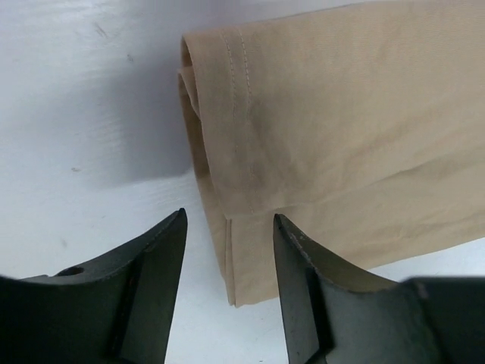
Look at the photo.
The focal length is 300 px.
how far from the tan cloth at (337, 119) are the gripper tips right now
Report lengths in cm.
7.5cm

